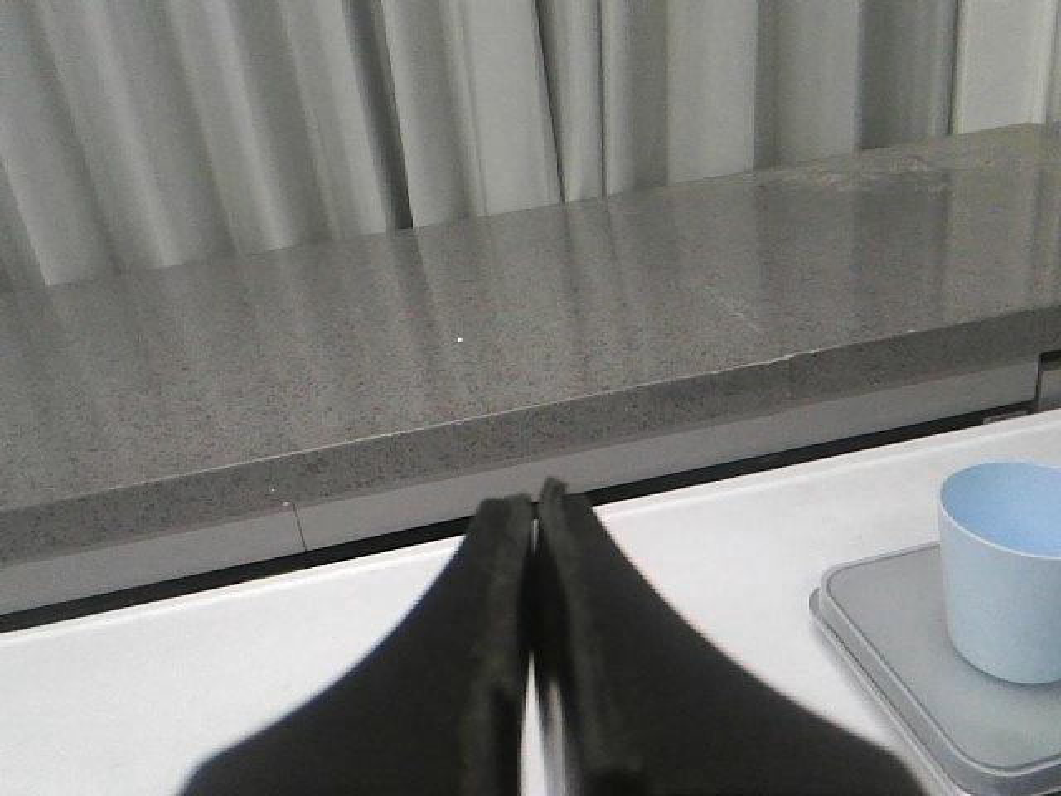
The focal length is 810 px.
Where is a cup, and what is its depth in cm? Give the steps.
Location: (1000, 506)
Endpoints: (999, 463), (999, 677)
Apparent span = 677 - 463 = 214 px
Physical span: about 10.0 cm
Depth = focal length * physical span / apparent span = 810 * 10.0 / 214 = 37.9 cm
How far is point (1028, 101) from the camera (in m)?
1.217
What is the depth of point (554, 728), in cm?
8.9
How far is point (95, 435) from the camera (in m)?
0.630
